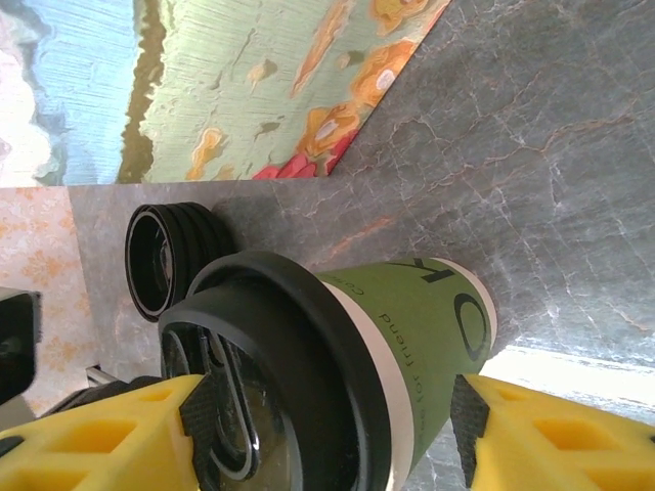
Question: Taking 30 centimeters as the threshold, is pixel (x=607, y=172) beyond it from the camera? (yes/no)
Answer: No

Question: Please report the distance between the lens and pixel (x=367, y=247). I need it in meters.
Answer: 0.233 meters

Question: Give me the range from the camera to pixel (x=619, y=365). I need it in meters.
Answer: 0.157 meters

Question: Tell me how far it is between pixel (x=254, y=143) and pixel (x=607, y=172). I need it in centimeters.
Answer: 14.5 centimeters

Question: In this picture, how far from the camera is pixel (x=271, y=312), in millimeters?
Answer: 107 millimeters

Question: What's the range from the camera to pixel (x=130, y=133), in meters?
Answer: 0.141 meters

